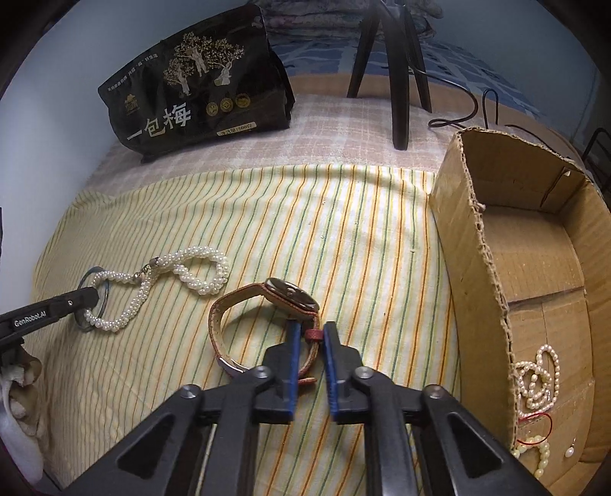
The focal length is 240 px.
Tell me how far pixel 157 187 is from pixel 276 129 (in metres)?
0.14

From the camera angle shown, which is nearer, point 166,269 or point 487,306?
point 487,306

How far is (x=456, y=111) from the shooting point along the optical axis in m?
0.22

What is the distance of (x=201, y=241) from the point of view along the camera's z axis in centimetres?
16.5

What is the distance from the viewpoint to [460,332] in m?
0.10

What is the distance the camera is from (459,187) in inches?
3.49

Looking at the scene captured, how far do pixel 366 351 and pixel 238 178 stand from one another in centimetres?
16.7

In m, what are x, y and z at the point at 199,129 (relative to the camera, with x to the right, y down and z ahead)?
(-0.124, -0.157, 0.217)

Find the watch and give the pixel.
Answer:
(263,301)

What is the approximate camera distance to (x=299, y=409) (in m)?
0.11

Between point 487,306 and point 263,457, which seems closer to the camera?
point 487,306

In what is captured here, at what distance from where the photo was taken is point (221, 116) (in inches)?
8.11

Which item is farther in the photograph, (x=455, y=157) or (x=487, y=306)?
(x=455, y=157)

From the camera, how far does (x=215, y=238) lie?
16.4cm

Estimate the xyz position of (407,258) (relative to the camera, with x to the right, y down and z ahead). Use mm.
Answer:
(61, -4, 135)

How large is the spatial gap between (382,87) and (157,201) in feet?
1.09

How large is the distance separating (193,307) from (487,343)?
16.4 centimetres

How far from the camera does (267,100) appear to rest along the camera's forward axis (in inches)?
7.56
